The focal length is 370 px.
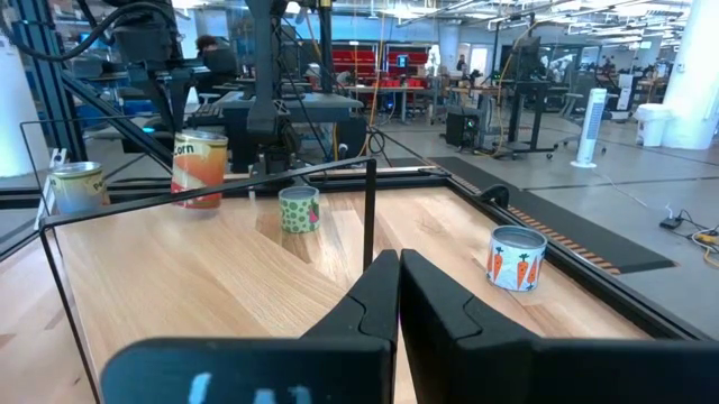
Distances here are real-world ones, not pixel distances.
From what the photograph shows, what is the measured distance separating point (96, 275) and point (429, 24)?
4.78 metres

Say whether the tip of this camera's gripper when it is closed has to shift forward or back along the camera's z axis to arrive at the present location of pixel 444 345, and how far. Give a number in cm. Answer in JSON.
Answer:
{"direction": "back", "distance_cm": 4.5}

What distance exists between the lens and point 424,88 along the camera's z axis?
447.0 centimetres

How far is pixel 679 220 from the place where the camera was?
2.78 meters

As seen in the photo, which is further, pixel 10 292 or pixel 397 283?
pixel 10 292

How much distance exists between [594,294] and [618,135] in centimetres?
581.8

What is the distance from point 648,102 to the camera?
15.277 feet

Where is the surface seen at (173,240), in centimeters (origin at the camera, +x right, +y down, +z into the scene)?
(-23.0, 4.1, 43.7)

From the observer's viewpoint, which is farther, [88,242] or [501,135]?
[501,135]

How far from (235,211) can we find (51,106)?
1.178 ft

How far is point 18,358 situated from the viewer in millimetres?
321

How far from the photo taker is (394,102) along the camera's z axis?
177.18 inches

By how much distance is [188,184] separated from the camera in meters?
0.49

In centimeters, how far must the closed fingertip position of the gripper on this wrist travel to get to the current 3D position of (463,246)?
45.3

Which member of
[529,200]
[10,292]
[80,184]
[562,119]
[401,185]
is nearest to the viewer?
[10,292]

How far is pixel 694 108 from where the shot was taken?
4.31 meters

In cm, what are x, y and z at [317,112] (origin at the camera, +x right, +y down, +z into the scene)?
(-15.1, -29.7, 116.1)

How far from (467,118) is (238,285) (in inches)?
183.78

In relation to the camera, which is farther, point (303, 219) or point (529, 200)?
point (529, 200)

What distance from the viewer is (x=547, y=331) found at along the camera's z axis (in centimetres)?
36.3

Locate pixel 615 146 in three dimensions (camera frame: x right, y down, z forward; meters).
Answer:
(3.542, -0.851, 5.144)

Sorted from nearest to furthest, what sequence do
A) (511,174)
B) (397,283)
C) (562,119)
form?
(397,283), (511,174), (562,119)

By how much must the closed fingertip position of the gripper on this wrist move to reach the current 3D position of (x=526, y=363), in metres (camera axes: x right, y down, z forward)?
(0.006, -0.002, -0.071)

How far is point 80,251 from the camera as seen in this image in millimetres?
414

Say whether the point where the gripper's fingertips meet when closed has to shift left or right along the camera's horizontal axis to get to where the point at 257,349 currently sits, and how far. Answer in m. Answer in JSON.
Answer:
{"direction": "left", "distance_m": 0.021}

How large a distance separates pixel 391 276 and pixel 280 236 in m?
0.50

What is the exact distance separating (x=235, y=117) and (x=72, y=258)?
0.74m
